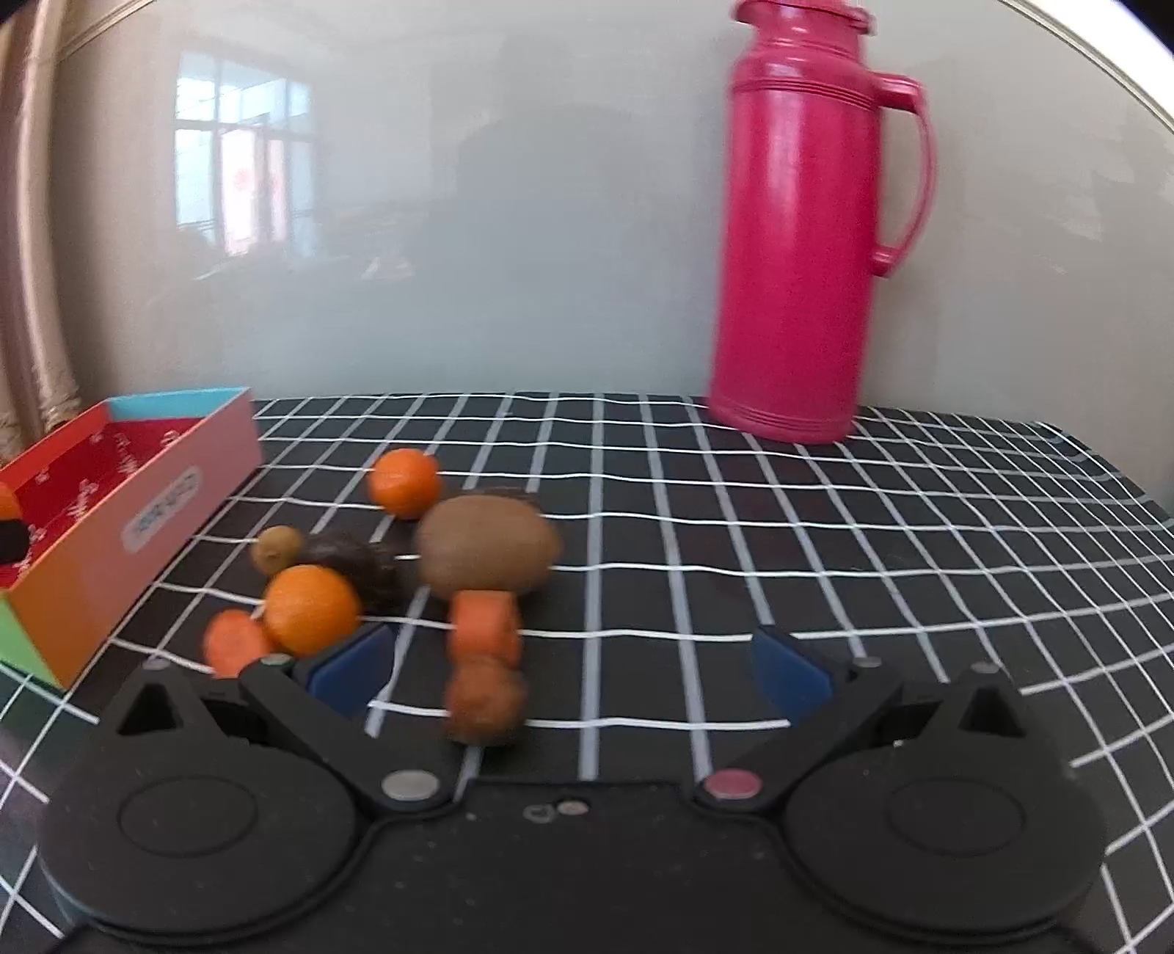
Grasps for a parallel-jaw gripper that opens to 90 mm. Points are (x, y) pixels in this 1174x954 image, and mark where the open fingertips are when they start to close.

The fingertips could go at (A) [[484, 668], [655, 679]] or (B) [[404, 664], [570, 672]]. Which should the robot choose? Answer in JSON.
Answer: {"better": "B", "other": "finger_hits_object"}

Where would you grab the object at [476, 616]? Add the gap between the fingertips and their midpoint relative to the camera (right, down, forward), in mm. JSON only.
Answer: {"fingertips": [[423, 685], [553, 684]], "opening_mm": 48, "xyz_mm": [-32, 68, 190]}

